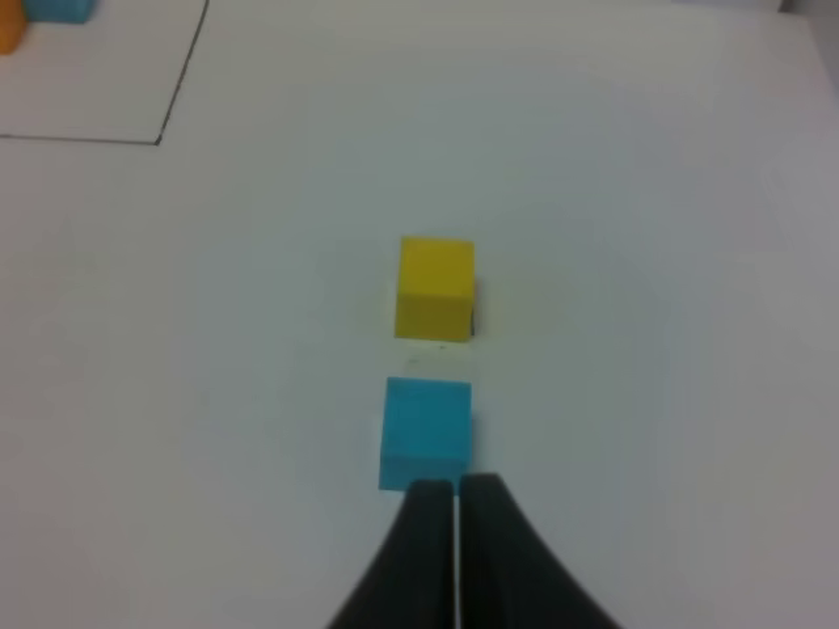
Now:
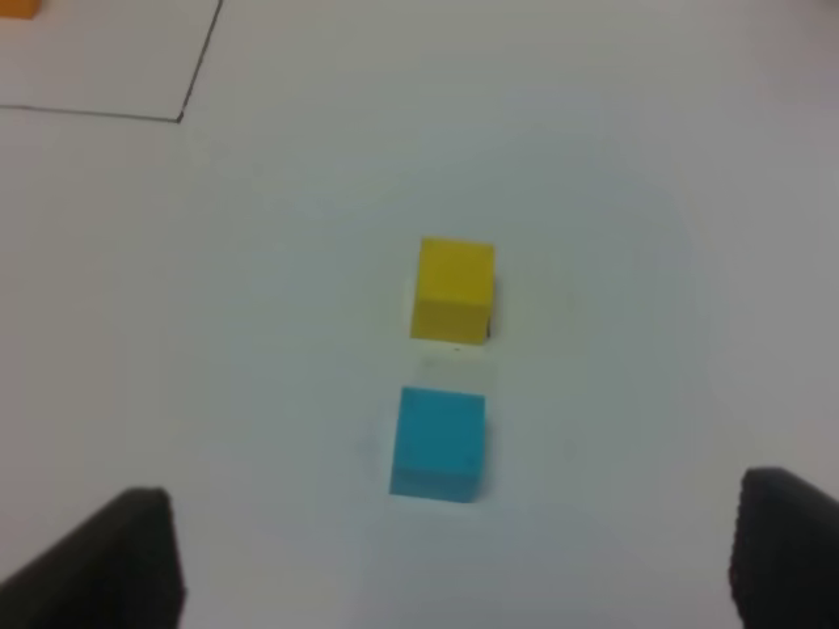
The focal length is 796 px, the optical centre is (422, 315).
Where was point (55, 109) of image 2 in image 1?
[36, 136]
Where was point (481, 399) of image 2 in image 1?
[467, 386]
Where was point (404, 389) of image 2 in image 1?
[388, 381]
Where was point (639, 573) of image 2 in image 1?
[633, 554]
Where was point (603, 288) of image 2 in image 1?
[583, 284]
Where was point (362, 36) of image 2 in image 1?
[336, 60]
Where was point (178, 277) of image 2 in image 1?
[160, 288]
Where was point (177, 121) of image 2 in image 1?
[156, 143]
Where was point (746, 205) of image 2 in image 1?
[717, 202]
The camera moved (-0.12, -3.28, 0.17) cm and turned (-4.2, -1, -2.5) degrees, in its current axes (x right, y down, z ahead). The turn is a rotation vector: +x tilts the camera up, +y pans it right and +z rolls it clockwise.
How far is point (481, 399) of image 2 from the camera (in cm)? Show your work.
Same point in image 1: (467, 386)
Lens distortion: small
Corrected for the turn = (467, 386) rotated by (4.2, 1, 2.5) degrees = (479, 330)
Shift in y = 330 - 399 = -69 px
Pixels from centre = 330 - 315 = 15 px
Depth = (focal length × move down - pixels from centre × move ahead) / shift = (796 × (-3.28) - 15 × 0.17) / (-69) = (-2610.88 - 2.55) / (-69) = -2613.43 / (-69) = 37.9 cm
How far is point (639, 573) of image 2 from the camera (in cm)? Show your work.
Same point in image 1: (633, 554)
Lens distortion: small
Corrected for the turn = (633, 554) rotated by (4.2, 1, 2.5) degrees = (634, 502)
Shift in y = 502 - 573 = -71 px
Pixels from centre = 502 - 315 = 187 px
Depth = (focal length × move down - pixels from centre × move ahead) / shift = (796 × (-3.28) - 187 × 0.17) / (-71) = (-2610.88 - 31.79) / (-71) = -2642.67 / (-71) = 37.2 cm
